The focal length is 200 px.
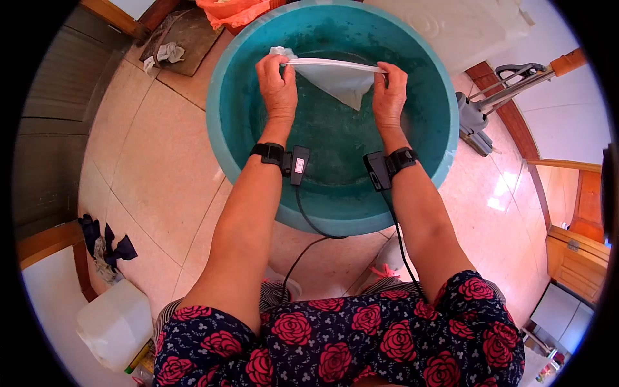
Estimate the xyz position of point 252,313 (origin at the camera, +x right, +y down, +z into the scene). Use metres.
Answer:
(-0.069, 0.134, 0.184)

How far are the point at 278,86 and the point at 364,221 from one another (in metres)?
0.286

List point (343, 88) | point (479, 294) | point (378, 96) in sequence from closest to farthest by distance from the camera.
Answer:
1. point (479, 294)
2. point (378, 96)
3. point (343, 88)

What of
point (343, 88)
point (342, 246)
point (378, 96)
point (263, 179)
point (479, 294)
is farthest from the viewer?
point (342, 246)

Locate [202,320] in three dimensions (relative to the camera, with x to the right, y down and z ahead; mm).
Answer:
(-106, 120, 136)

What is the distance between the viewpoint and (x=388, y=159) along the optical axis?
1.096 feet

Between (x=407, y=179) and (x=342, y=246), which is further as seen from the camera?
(x=342, y=246)

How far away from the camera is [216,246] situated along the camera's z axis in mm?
236

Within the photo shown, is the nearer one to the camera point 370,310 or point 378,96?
point 370,310

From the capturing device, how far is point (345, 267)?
0.567 metres

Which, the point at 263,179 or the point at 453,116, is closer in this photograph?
the point at 263,179

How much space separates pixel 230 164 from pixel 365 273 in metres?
0.496

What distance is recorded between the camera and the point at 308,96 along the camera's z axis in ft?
1.568

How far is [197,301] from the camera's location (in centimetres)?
16.1

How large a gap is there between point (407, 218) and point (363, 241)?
270 millimetres

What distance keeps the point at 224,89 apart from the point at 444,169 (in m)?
0.484

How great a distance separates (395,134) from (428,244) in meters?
0.199

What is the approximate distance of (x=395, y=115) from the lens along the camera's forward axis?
1.076 feet

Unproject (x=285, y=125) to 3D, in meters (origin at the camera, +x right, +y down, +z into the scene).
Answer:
(-0.050, -0.116, 0.323)

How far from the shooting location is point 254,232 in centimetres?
25.5

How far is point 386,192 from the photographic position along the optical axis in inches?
13.46

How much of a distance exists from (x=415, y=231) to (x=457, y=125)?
271mm

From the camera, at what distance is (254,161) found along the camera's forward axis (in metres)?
0.295
